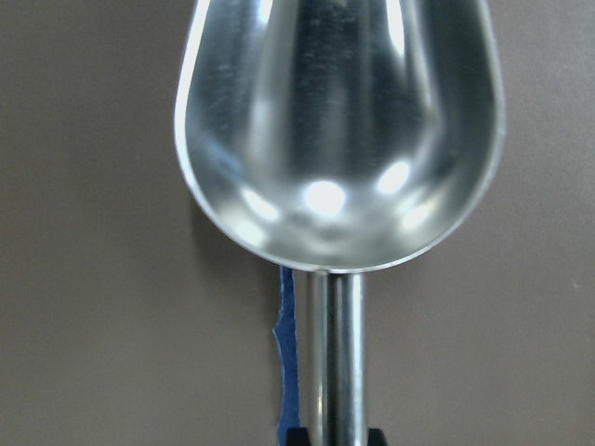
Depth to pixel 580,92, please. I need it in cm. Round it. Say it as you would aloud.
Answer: Seventeen centimetres.
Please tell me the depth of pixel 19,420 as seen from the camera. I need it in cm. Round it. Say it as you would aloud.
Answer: Eighteen centimetres.
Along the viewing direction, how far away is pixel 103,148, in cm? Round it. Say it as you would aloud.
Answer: Seventeen centimetres.
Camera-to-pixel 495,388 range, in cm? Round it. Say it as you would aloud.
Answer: Eighteen centimetres.
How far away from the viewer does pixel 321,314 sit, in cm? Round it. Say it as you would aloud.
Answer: Thirteen centimetres.
